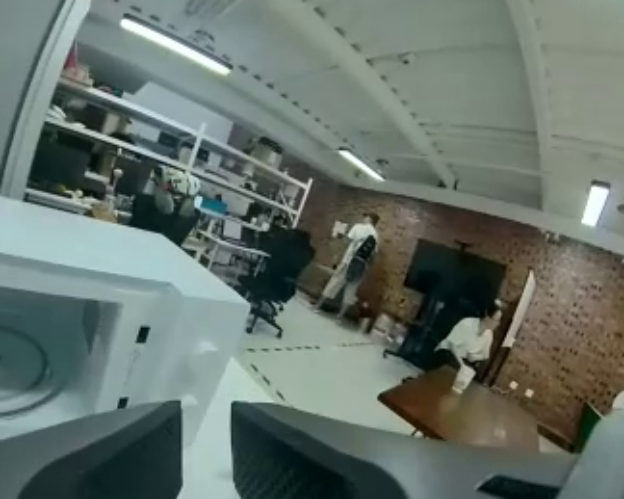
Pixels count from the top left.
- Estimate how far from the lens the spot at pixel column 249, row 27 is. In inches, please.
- Estimated at 101.3 inches.
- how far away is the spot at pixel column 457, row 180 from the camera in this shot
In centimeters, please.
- About 501.7 centimeters.
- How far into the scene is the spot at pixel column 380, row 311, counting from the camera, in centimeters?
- 486.9 centimeters.
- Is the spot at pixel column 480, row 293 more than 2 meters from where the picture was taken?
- yes
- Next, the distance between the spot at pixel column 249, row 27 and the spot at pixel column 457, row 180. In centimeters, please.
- About 403.7 centimeters apart.
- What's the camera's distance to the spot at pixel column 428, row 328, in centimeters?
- Its depth is about 407.6 centimeters.
